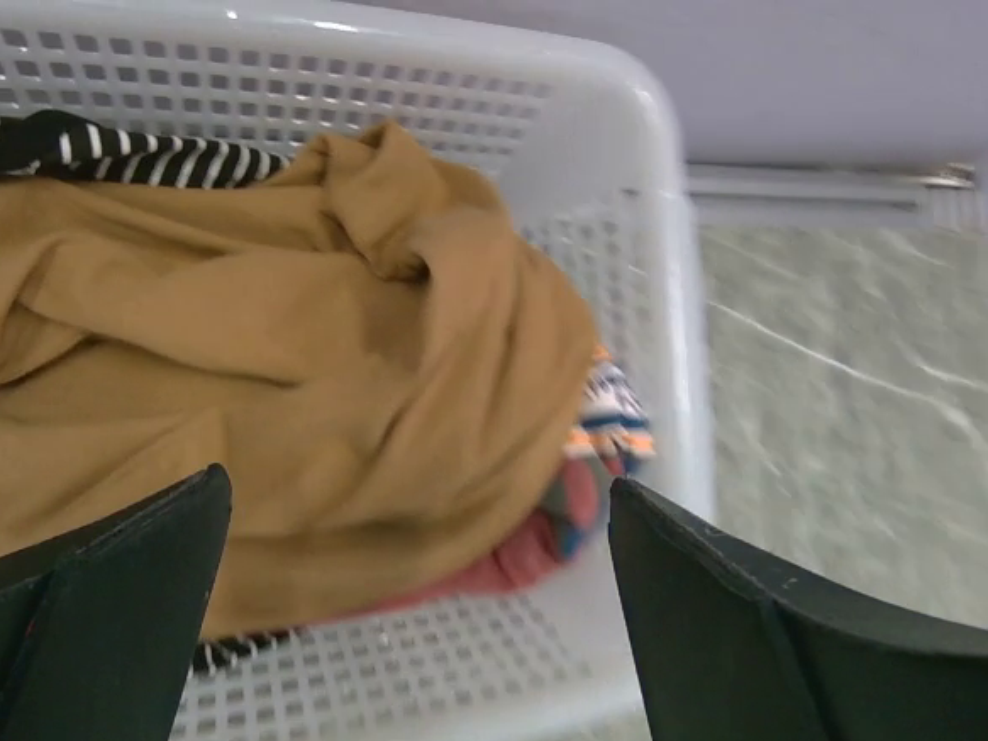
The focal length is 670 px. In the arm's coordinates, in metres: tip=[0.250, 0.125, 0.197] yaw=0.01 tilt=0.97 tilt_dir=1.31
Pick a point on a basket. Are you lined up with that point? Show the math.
Basket: at (560, 117)
Going straight down, the gripper lands at: (331, 469)
Offset right in the image ≈ 0.094 m
Offset up in the image ≈ 0.146 m
Image right, in the arm's axes = (cos(yaw), sin(yaw)) = (cos(0.01), sin(0.01)) = (1.000, 0.010)
Image up, in the arm's axes = (-sin(yaw), cos(yaw)) = (-0.010, 1.000)
Move = offset right · image right + offset up · image up = 0.094 · (1.000, 0.010) + 0.146 · (-0.010, 1.000) = (0.093, 0.147) m
Target = tip + move = (0.250, 0.125) + (0.093, 0.147) = (0.343, 0.272) m
Distance to move = √(0.093² + 0.147²) = 0.174 m
Lined up (within 0.02 m)? 0.174 ≥ 0.02, so no
